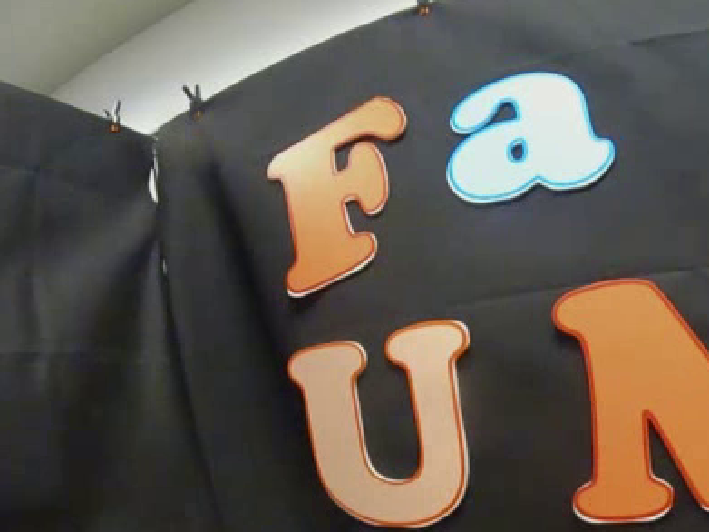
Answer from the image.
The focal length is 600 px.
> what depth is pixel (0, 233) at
33.7 inches
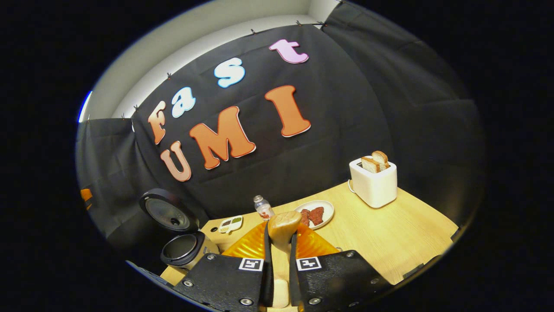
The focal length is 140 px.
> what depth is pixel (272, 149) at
28.3 inches
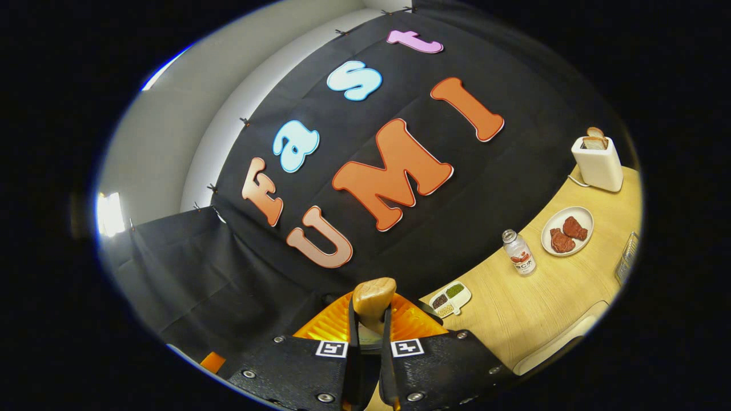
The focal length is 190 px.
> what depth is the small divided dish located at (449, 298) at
23.4 inches
